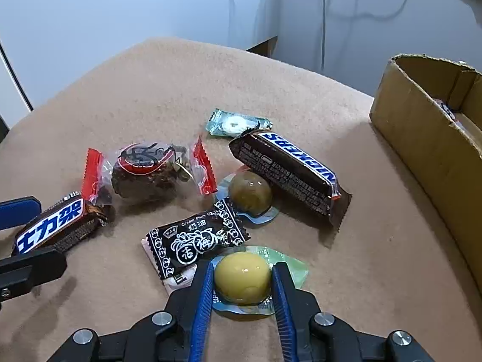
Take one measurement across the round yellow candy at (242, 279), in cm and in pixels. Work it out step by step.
Real size ~ 2.4 cm
Edge pixels: (242, 252), (242, 304)
Size in the image = 304 - 252 = 52 px
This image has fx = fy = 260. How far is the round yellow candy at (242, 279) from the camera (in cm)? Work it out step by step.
Depth = focal length * real size / size in the image = 260 * 2.4 / 52 = 12.0 cm
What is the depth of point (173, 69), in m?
0.255
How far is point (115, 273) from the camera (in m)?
0.130
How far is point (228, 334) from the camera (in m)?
0.114
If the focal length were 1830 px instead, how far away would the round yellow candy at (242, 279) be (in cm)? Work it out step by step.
Depth = focal length * real size / size in the image = 1830 * 2.4 / 52 = 84.5 cm
